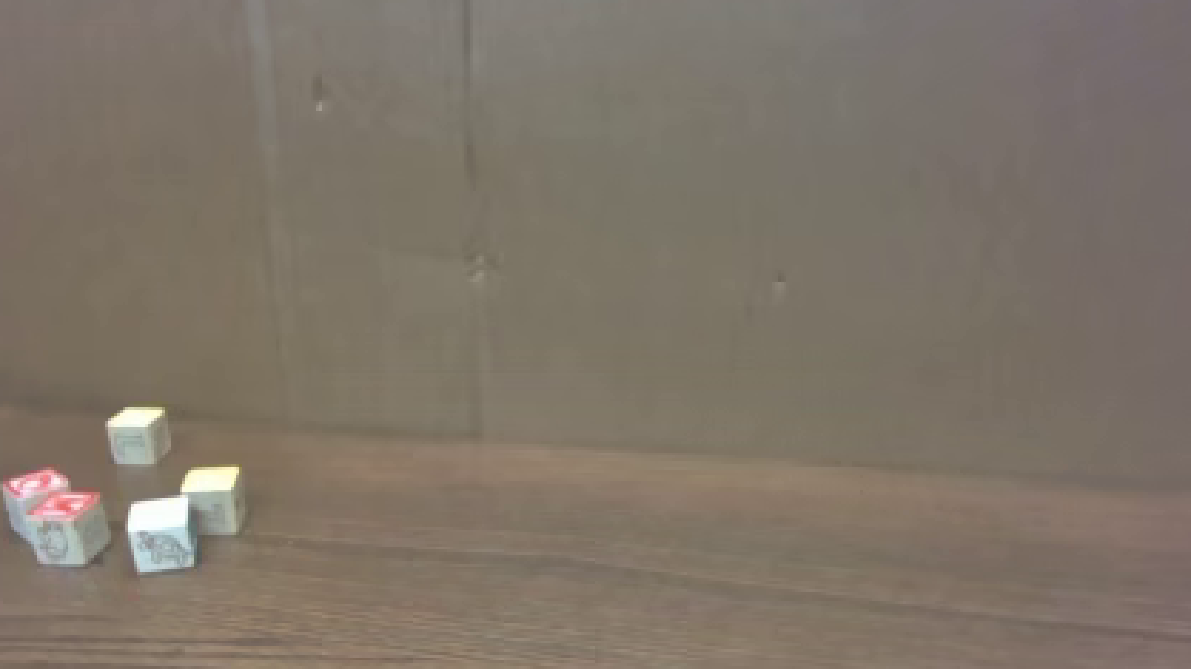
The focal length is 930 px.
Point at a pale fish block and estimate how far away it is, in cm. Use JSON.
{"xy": [69, 522], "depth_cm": 49.5}
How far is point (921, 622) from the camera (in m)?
0.441
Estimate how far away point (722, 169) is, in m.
0.544
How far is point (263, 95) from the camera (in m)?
0.592
